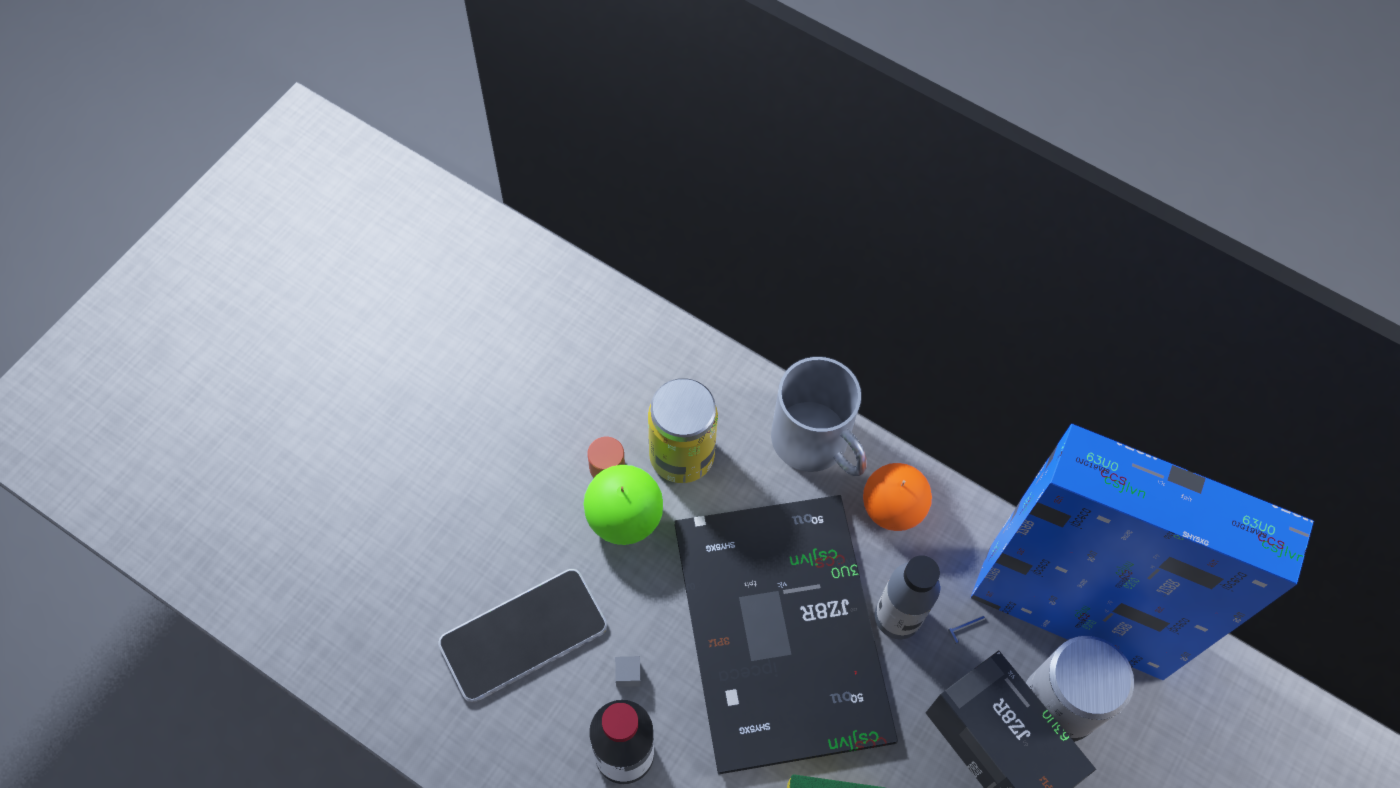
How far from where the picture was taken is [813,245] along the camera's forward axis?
179.4cm

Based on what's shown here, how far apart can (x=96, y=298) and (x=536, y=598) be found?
0.588 metres

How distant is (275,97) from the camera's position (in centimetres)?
234.2

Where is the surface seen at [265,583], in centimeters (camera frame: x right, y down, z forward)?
(-42.2, 18.4, 131.4)

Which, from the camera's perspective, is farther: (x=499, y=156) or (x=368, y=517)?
(x=499, y=156)

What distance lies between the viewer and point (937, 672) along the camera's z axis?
1.292 m

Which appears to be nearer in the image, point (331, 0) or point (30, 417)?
point (30, 417)

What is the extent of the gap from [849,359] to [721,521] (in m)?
0.699

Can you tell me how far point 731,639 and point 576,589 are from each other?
158mm

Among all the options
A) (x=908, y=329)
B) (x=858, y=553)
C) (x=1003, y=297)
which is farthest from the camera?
(x=908, y=329)

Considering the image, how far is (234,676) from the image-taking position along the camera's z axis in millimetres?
1908

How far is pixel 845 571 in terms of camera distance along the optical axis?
4.333ft

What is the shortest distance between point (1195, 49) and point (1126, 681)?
1614 mm

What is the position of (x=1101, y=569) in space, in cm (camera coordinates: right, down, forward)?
(33.9, 14.8, 114.3)

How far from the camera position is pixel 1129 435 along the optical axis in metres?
1.712

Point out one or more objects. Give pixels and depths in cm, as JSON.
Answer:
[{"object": "can", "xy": [1084, 684], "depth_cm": 117.9}, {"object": "box", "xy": [1139, 554], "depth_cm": 108.9}]

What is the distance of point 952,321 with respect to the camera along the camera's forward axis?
1.743m

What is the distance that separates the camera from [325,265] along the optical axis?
146.9 centimetres
